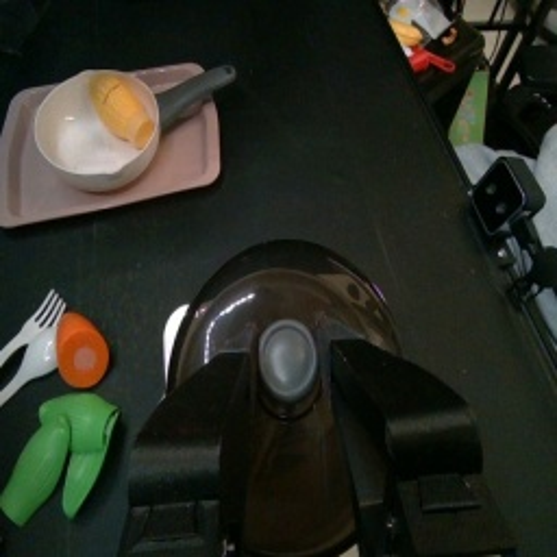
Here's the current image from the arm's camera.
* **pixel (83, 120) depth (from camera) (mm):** 368
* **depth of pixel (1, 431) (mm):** 270
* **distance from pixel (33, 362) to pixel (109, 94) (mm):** 210
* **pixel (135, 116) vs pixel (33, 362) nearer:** pixel (33, 362)
